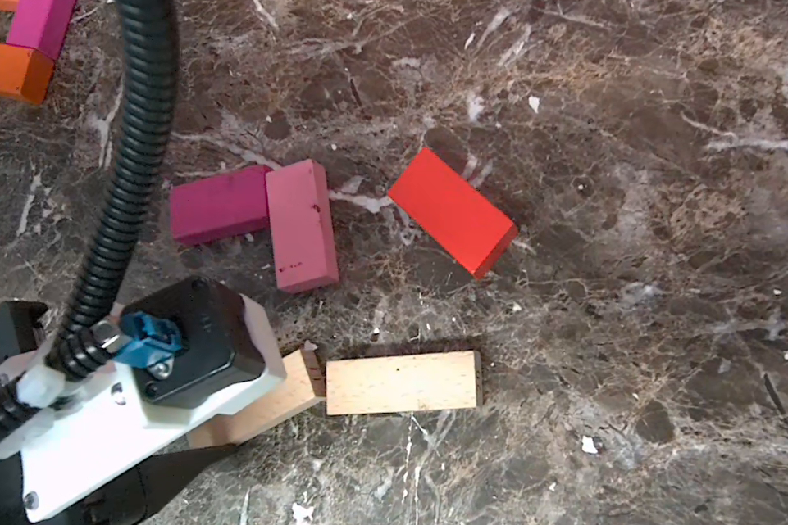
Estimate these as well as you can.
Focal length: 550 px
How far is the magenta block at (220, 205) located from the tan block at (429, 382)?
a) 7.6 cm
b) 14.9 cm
b
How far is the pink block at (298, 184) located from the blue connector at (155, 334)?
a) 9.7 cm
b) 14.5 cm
b
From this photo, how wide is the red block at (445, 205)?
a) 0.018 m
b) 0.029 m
b
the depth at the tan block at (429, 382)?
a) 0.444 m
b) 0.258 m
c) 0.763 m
b
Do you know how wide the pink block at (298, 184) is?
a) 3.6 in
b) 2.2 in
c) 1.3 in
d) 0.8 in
c
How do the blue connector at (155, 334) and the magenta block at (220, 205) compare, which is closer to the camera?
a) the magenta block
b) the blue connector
b
